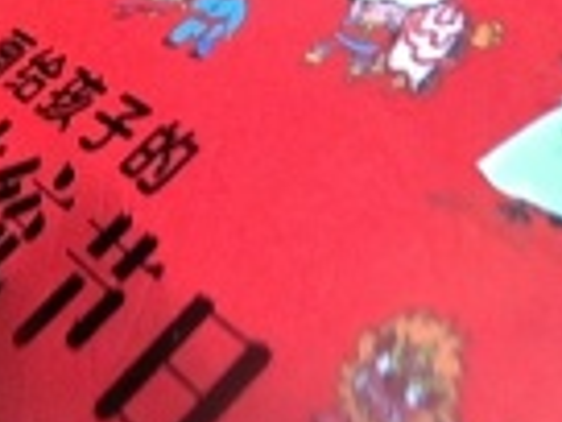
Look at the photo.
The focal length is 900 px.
is the surface at (117,304) closer than 2 inches to the camera no
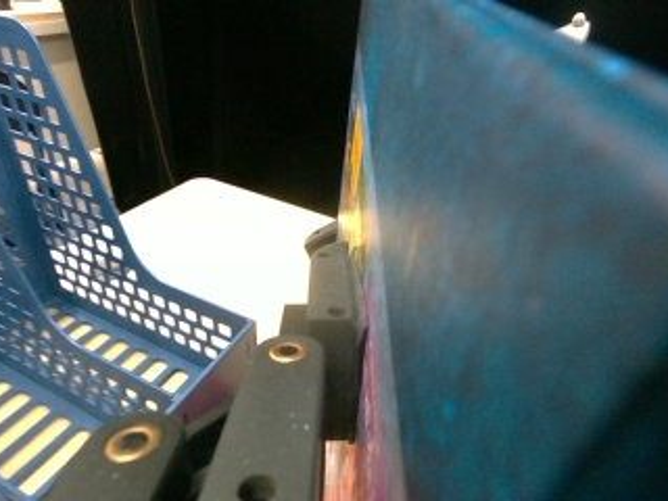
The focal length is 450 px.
is the surface at (147,94) closer than 40 inches to the camera no
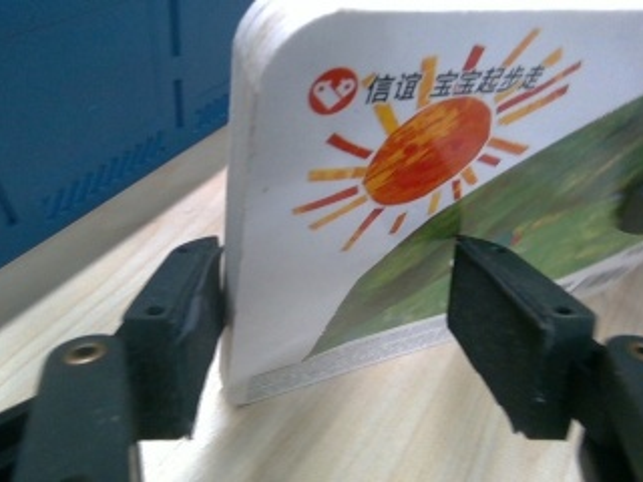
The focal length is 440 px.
is the surface at (324,256) closer than 6 inches to the camera yes
